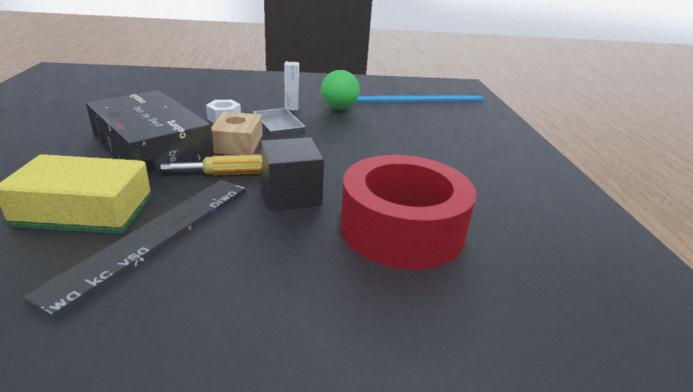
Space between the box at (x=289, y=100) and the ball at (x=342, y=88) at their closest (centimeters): 3.2 cm
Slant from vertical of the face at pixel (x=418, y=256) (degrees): 0 deg
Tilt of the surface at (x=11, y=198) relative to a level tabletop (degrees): 90 deg
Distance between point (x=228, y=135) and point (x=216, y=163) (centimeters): 5.6 cm
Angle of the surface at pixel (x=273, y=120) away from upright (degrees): 90 deg
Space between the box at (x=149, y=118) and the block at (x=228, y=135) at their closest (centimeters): 0.5 cm
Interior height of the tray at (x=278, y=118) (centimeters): 0.8 cm
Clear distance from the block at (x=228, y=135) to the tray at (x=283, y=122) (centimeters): 0.7 cm
